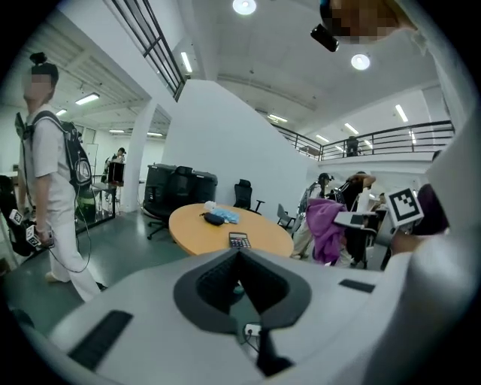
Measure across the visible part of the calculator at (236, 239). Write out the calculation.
Real size ≈ 11.3 cm
Edge pixels: (228, 239), (248, 239)
Size in the image = 248 − 228 = 20 px
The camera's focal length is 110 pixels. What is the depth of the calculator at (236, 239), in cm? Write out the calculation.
Distance = focal length × real size ÷ size in the image = 110 × 11.3 ÷ 20 = 62.1 cm
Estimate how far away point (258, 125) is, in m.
2.68
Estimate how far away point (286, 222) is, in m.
2.15
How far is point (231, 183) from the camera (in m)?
2.79
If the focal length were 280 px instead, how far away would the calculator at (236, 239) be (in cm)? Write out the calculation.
Distance = focal length × real size ÷ size in the image = 280 × 11.3 ÷ 20 = 158.2 cm
